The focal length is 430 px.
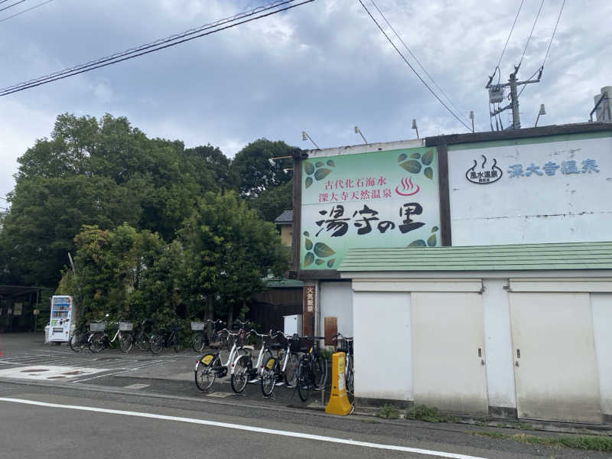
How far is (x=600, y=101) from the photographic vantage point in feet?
45.8

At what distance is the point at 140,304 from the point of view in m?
17.4

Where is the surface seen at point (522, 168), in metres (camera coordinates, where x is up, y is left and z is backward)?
(1.55, -5.49, -10.90)

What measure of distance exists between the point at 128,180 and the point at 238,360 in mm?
25705

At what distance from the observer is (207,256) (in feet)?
55.1

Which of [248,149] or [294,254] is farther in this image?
[248,149]

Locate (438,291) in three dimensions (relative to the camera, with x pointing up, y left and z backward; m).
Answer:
(-1.15, -2.45, -7.93)

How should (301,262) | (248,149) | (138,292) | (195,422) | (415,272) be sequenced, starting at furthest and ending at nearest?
(248,149) > (138,292) > (301,262) > (415,272) > (195,422)

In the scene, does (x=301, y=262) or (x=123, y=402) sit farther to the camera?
(x=301, y=262)

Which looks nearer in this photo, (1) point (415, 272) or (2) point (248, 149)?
(1) point (415, 272)

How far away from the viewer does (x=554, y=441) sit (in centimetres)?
611

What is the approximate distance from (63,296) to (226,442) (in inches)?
622

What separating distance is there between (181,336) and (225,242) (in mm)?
4037

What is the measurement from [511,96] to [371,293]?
17010mm

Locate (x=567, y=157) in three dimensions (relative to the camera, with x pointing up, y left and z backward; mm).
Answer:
(1794, -6483, -10641)

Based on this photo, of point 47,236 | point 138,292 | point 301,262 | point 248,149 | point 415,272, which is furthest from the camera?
point 248,149

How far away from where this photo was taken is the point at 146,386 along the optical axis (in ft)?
32.6

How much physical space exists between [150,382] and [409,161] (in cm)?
885

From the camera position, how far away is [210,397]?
29.1ft

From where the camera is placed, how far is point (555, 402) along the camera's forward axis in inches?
275

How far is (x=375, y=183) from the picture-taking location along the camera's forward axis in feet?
40.0

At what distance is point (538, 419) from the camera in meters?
7.01

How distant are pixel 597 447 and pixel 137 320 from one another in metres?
15.8
